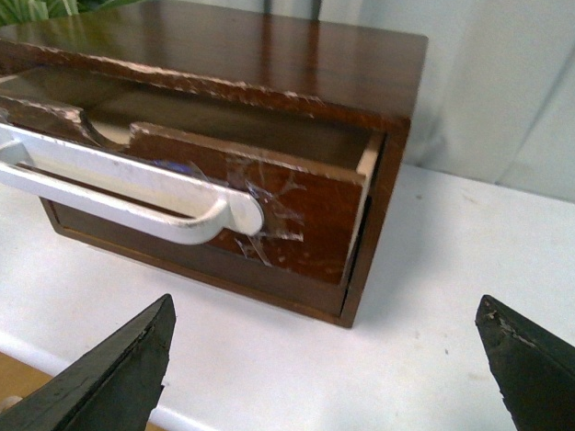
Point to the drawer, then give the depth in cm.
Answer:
307,204, 20.3 cm
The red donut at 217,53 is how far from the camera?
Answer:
This photo doesn't show any red donut.
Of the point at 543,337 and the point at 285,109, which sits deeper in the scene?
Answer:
That's the point at 285,109.
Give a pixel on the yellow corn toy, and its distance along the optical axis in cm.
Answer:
The camera can't see the yellow corn toy from here.
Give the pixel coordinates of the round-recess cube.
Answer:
I can't tell, because I don't see any round-recess cube.
